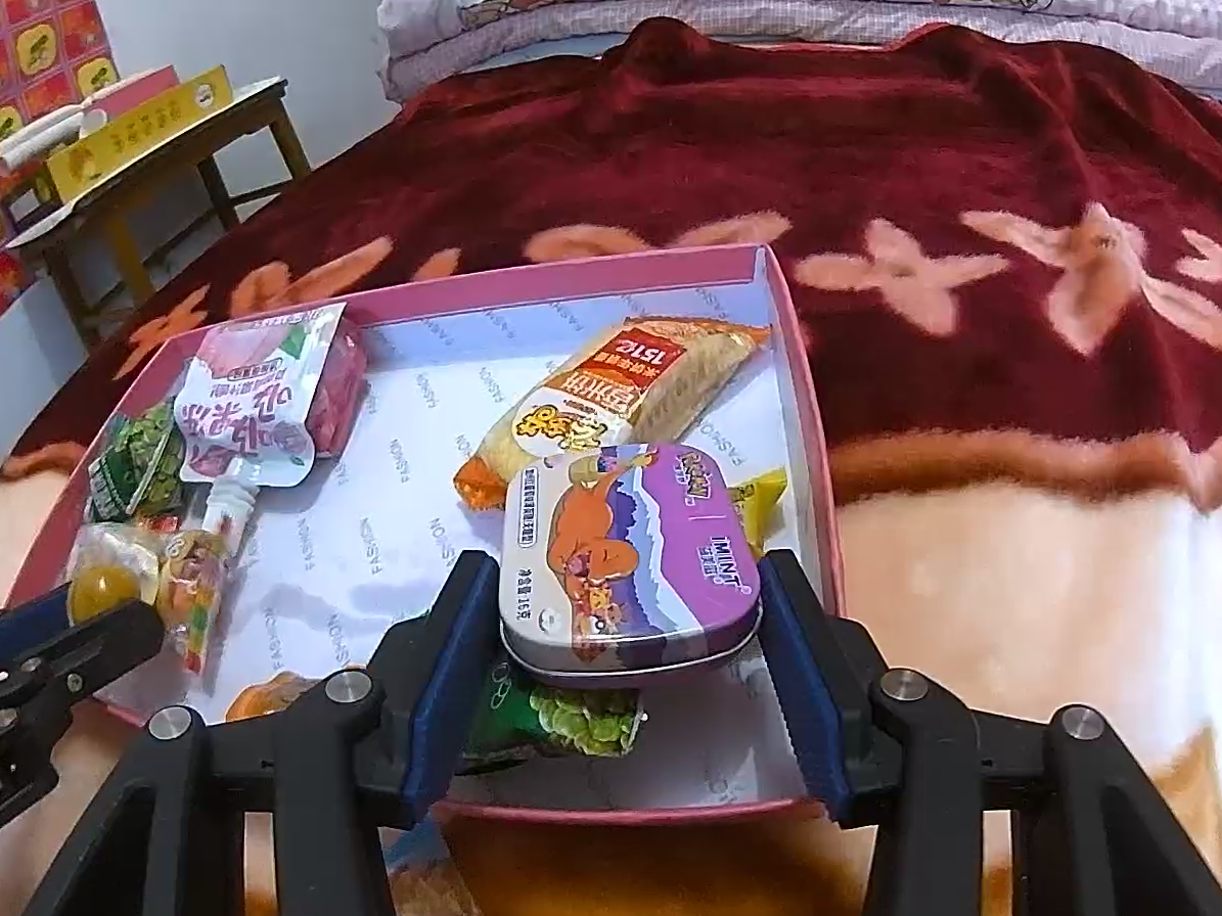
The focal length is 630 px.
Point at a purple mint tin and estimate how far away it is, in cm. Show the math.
Position in the image: (627, 573)
Edges: (501, 573), (753, 557)
Apparent size = sqrt((753 - 501)^2 + (573 - 557)^2) = 253 px
Real size: about 4.6 cm
Distance = focal length * real size / apparent size = 630 * 4.6 / 253 = 11.5 cm
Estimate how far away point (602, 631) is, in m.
0.10
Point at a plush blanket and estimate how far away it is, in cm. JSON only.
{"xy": [1132, 393], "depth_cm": 16.8}
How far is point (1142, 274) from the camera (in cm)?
22.5
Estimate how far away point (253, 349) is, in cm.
20.9
